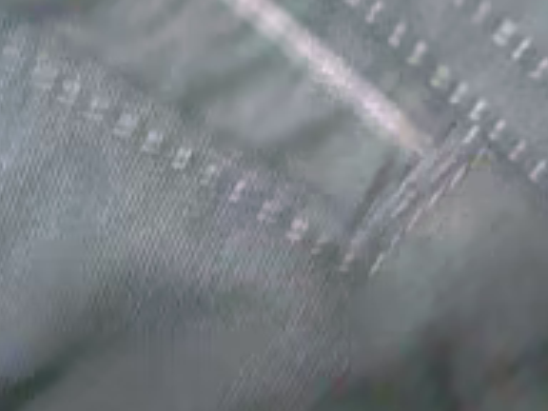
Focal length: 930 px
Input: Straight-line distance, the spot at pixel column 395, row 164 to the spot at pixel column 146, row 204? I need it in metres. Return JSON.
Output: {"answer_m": 0.027}
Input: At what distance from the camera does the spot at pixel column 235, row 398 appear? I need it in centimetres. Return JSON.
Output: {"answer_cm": 10.4}
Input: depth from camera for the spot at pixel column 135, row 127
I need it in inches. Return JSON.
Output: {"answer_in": 4.0}
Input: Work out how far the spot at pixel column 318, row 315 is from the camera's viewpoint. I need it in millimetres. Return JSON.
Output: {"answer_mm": 103}
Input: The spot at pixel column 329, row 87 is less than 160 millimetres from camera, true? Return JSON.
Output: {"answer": true}
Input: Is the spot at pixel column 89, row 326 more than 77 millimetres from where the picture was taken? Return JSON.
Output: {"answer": true}
